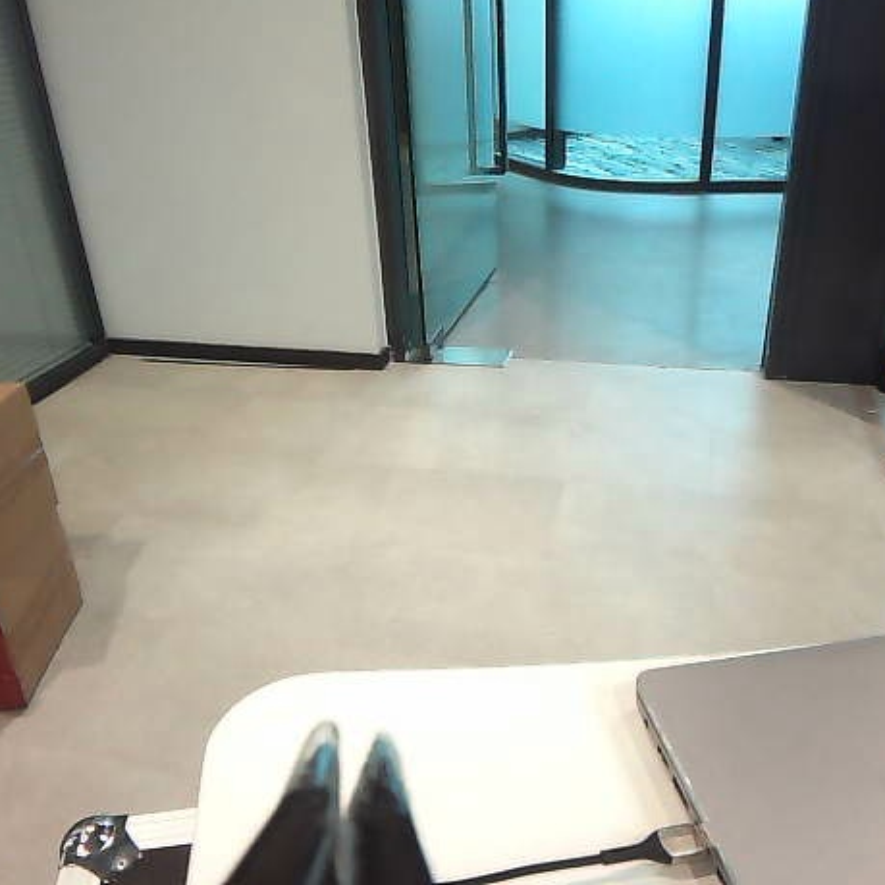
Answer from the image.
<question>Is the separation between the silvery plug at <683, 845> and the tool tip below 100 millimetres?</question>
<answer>No</answer>
